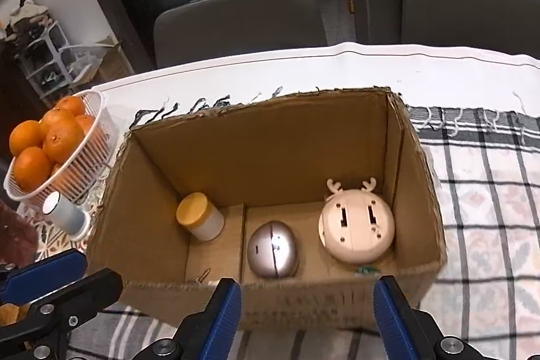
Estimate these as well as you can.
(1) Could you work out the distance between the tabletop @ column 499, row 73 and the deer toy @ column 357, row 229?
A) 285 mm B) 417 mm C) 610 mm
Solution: B
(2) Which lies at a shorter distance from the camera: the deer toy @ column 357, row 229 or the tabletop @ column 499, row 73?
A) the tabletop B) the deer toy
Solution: B
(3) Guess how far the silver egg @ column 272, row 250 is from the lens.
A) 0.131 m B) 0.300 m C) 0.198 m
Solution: B
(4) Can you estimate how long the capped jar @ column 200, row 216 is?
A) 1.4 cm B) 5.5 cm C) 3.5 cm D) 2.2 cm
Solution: B
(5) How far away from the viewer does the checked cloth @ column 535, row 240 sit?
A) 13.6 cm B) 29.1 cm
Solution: B
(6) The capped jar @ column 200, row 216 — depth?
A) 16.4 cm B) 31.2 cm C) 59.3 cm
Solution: B
